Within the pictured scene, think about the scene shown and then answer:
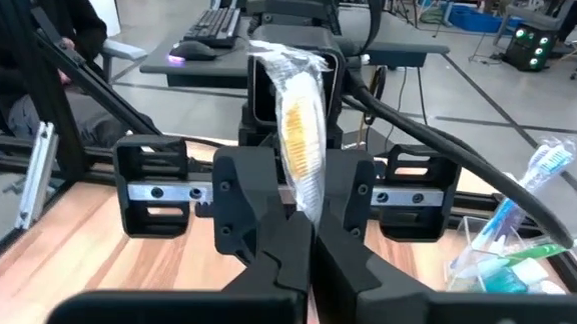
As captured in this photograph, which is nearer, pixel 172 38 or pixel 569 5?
pixel 172 38

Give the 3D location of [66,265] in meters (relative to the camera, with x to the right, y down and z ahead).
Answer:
(-0.277, 0.129, 0.391)

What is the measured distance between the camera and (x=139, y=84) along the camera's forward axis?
2.928 meters

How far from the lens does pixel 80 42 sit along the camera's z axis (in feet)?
3.983

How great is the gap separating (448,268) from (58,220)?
0.547 meters

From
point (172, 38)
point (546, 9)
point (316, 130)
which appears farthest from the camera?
point (546, 9)

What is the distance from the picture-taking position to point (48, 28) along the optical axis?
1.293 feet

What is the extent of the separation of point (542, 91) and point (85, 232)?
4445 millimetres

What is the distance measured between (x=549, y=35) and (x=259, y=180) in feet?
16.370

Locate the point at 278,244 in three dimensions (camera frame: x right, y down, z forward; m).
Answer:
(-0.002, 0.020, 0.078)

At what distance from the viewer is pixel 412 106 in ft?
9.938

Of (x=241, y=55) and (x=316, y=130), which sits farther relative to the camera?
(x=241, y=55)

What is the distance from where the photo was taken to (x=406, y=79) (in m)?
3.557

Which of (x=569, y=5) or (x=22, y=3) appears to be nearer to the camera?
(x=22, y=3)

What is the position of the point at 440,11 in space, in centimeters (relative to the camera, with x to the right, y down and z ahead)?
(243.2, -242.0, 531.6)

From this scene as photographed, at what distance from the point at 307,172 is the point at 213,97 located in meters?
2.845

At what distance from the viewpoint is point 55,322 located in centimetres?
3.4

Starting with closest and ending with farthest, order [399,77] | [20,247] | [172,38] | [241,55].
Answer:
[20,247]
[241,55]
[172,38]
[399,77]

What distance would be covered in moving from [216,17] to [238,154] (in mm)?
1152

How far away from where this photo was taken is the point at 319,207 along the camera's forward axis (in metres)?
0.107

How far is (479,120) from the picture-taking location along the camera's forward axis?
2.906 metres

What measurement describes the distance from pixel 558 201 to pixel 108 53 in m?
2.656

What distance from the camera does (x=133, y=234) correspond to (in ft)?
0.577
